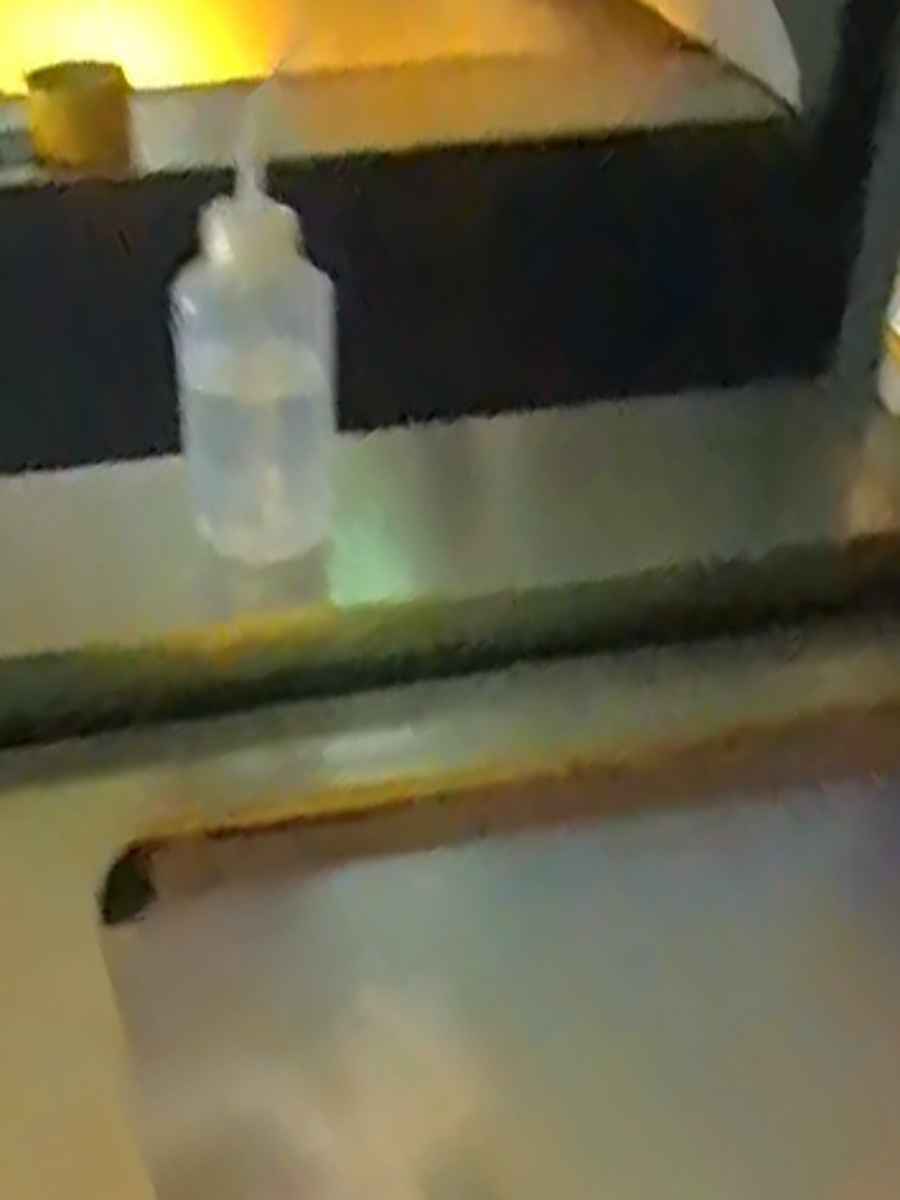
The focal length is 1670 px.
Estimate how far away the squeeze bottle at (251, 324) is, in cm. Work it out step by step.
Endpoints: (266, 81), (263, 566)
True span ≈ 23.6 cm
Apparent span = √((266 − 263)² + (566 − 81)²) = 485 px
Depth = focal length × true span / apparent span = 1670 × 23.6 / 485 = 81.3 cm
